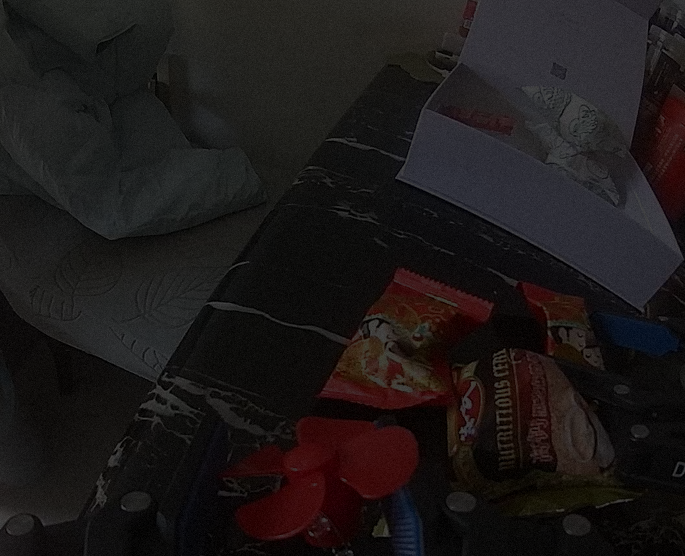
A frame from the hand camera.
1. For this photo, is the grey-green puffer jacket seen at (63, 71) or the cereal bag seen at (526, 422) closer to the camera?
cereal bag
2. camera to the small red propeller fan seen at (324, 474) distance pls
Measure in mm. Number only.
91
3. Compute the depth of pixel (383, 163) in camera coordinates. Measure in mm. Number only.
301
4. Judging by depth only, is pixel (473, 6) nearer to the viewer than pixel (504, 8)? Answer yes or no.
No
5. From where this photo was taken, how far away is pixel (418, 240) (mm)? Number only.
244
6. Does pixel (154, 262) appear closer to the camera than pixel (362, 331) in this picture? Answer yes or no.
No
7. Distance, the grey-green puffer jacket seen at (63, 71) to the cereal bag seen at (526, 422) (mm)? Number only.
701
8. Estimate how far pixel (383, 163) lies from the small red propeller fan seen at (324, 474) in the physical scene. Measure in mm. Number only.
253
